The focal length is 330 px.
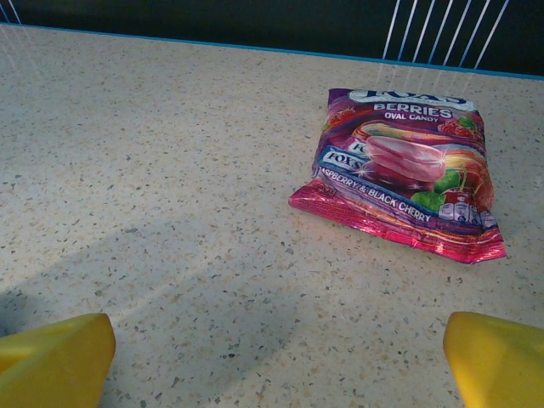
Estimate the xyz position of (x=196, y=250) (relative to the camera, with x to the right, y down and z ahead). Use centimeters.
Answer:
(-4.7, 2.6, 20.3)

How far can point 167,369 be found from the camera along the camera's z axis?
0.157m

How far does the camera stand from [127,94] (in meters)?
0.323

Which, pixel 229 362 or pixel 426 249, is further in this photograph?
pixel 426 249

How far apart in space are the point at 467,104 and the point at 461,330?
211mm

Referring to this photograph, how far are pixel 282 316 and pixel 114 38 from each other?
0.411 metres

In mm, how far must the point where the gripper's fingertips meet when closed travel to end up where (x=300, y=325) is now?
85

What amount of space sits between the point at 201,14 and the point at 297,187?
31.1cm

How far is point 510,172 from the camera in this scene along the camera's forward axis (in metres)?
0.259

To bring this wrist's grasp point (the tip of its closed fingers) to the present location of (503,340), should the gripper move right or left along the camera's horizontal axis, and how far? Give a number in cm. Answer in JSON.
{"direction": "right", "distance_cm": 4.9}

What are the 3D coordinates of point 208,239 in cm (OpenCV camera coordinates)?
(-4.0, 2.0, 20.9)

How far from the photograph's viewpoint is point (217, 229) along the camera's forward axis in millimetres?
214

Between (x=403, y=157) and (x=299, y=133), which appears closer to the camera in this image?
(x=403, y=157)

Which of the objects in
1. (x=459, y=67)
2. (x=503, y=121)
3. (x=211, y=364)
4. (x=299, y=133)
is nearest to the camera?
(x=211, y=364)

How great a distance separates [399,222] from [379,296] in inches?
1.75

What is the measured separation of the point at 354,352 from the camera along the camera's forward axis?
0.164 meters

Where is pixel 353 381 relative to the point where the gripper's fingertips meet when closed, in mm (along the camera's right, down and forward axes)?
(36, 47, 62)

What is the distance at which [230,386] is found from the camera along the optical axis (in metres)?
0.153

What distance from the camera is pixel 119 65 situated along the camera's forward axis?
364 millimetres

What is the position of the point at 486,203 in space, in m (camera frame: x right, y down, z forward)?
(0.130, -0.002, 0.201)

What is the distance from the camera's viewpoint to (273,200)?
233mm

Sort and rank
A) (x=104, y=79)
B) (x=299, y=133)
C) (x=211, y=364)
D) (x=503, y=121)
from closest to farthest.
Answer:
(x=211, y=364) < (x=299, y=133) < (x=503, y=121) < (x=104, y=79)

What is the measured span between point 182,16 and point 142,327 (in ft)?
1.327

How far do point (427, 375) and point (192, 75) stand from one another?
334mm

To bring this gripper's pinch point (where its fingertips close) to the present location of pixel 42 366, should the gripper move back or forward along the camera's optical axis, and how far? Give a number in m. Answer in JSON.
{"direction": "back", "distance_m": 0.026}

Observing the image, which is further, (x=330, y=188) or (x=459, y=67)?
(x=459, y=67)

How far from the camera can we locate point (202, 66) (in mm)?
365
